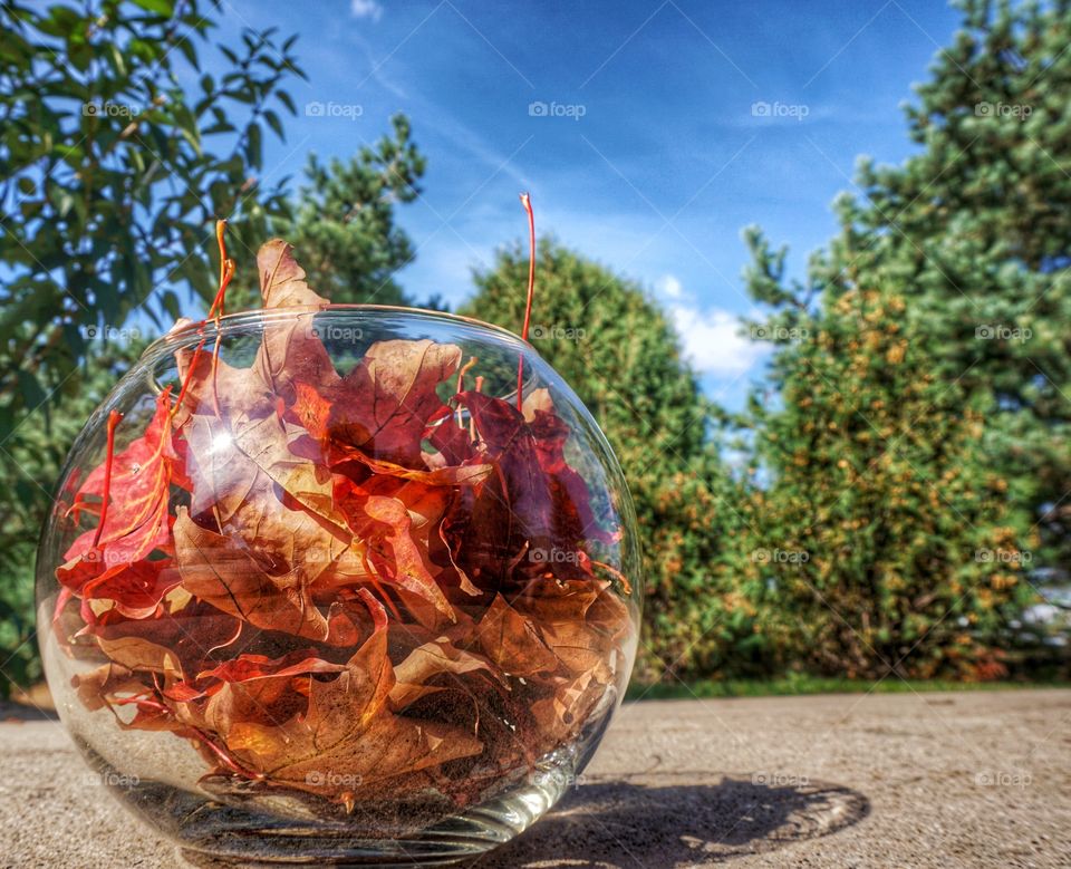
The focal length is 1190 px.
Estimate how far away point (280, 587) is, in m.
0.351
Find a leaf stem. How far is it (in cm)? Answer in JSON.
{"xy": [530, 291], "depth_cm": 42.0}
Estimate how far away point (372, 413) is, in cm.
36.4
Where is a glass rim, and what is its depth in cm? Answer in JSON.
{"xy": [320, 309], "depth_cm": 39.3}
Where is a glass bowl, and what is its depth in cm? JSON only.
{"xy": [340, 587], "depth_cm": 35.1}
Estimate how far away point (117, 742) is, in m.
0.392
